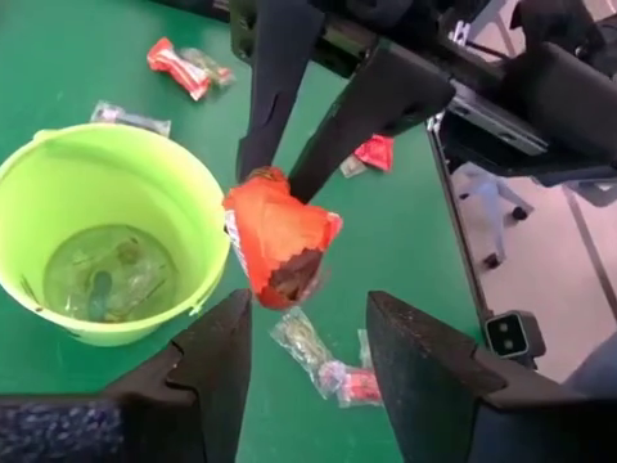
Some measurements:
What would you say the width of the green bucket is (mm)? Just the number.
146
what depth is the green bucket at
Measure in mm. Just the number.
317
